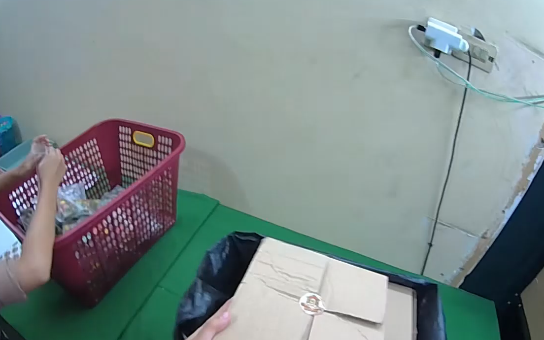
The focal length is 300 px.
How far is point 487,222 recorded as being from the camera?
798mm

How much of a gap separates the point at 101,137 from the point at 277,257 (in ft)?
2.97

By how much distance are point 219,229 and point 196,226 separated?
0.08 metres

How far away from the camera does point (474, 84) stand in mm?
630

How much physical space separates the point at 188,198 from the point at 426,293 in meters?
0.90

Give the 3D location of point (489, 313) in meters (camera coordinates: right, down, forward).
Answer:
(0.844, 0.508, 0.836)

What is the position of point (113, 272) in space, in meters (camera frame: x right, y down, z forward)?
(-0.442, 0.267, 0.719)

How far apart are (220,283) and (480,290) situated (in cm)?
104.3

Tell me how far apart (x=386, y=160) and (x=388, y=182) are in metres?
0.08

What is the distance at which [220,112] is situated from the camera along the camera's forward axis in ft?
3.21

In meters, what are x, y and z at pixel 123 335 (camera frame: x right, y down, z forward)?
(-0.391, 0.411, 0.625)

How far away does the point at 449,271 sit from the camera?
92.9 cm

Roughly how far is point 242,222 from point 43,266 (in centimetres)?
74.7

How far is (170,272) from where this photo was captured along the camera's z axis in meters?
0.84

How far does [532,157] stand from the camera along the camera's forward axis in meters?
0.66

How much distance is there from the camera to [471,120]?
681 millimetres

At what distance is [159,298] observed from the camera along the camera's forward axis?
750mm

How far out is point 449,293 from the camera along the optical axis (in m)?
0.95
